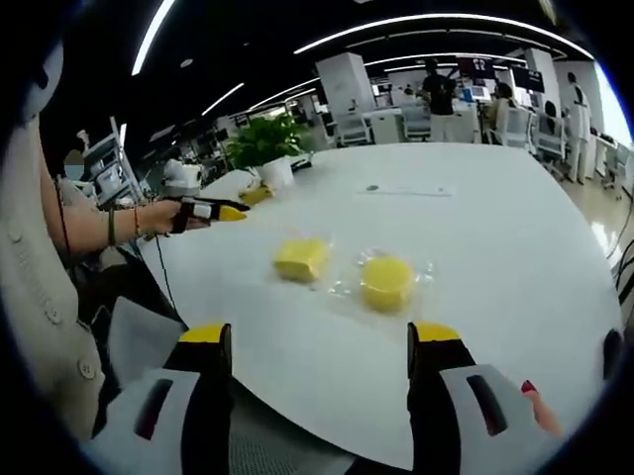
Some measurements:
Question: From the camera's view, which side of the round block at pixel [386, 282] should you push, left or right, to slide it toward the potted plant?
Answer: Right

Question: By the rule that equal-sized things look smaller with distance, which of two equal-sized objects at these positions would seem smallest, the potted plant or the round block at pixel [386, 282]?
Answer: The potted plant

Question: Using a heat-style depth colormap where near is light and far is dark, would the potted plant or the square block at pixel [300, 258] be the lighter patch? Answer the square block at pixel [300, 258] or the potted plant.
Answer: The square block

Question: If a scanner read the photo column by column starting from the right, which would it reach first: the round block at pixel [386, 282] or the potted plant?
Answer: The round block

Question: Rejecting the object shown higher in the frame, which of the round block at pixel [386, 282] or the potted plant would be chosen?
Answer: The round block

